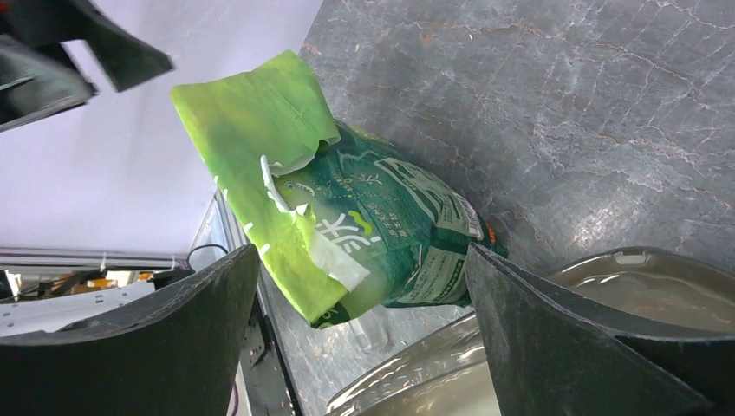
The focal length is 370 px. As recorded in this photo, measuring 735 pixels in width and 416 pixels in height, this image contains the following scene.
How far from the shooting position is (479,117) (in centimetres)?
33.2

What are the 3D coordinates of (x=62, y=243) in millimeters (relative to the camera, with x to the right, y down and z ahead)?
(-634, 72, 774)

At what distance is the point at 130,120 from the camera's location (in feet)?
2.156

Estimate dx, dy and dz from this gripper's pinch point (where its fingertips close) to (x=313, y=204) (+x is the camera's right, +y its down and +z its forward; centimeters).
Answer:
(-2.6, -2.0, 4.9)

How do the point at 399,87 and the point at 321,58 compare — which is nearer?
the point at 399,87

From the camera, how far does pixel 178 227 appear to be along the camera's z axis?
0.873 meters

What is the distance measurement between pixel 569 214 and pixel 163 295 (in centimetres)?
26.1

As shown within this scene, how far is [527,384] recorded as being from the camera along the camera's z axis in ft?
0.305

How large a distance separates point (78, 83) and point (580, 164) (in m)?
0.353

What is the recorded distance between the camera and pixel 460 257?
0.263m

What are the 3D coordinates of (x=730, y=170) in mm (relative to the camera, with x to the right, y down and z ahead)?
(200, -21, 204)

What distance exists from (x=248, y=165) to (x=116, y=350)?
16.7 cm

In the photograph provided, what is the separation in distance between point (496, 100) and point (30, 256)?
91.6 centimetres

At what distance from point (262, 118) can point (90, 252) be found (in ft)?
2.588

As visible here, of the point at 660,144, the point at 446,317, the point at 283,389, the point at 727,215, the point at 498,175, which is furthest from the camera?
the point at 283,389

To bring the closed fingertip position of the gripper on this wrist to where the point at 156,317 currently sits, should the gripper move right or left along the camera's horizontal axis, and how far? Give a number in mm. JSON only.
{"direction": "left", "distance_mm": 43}

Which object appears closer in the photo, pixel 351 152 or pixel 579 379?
pixel 579 379

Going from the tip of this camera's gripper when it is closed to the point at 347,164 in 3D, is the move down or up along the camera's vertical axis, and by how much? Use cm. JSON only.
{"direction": "up", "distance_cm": 4.8}

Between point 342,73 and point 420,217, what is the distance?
1.110 ft

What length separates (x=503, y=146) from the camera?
0.311 metres

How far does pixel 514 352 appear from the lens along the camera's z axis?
0.330ft

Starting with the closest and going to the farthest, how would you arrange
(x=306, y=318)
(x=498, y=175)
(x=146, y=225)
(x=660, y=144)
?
(x=306, y=318)
(x=660, y=144)
(x=498, y=175)
(x=146, y=225)

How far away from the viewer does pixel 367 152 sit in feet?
0.930

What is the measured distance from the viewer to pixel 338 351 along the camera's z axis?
0.445 meters

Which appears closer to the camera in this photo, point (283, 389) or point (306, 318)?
point (306, 318)

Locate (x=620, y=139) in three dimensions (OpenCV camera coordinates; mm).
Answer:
(169, -46, 246)

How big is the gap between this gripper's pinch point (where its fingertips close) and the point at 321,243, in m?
0.028
